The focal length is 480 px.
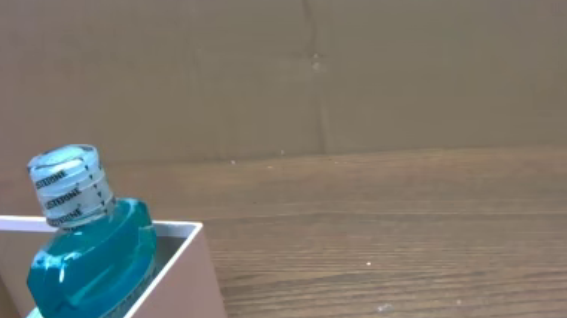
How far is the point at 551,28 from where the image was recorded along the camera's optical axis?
0.52 m

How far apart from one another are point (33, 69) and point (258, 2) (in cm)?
32.0

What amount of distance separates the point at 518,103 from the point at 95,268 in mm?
504

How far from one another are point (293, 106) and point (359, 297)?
30.8 centimetres

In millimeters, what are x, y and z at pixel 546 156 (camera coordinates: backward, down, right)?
(-540, -3, 313)

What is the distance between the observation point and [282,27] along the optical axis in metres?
0.58

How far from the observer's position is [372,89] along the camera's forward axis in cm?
59.3

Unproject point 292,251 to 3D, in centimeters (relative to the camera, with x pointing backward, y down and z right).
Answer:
(-45.0, 8.7, 1.0)

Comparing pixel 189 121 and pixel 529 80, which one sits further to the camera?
pixel 189 121

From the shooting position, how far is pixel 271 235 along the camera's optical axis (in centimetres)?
48.3

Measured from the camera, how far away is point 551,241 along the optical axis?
1.304 ft

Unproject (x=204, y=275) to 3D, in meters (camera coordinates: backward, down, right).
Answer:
(-0.320, 0.076, -0.050)

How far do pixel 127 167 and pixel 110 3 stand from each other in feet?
0.71

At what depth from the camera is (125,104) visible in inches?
26.49

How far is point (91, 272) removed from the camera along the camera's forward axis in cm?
25.0

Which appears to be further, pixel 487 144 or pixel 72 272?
pixel 487 144

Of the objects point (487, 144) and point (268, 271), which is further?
point (487, 144)

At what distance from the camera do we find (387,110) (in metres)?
0.60

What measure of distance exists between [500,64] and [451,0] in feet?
0.31

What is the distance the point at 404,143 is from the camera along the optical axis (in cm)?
61.4

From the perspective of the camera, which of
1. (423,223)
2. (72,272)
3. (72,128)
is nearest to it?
(72,272)

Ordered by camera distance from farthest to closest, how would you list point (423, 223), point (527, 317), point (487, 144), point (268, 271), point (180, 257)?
point (487, 144)
point (423, 223)
point (268, 271)
point (527, 317)
point (180, 257)

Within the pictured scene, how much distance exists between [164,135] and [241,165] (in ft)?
0.39
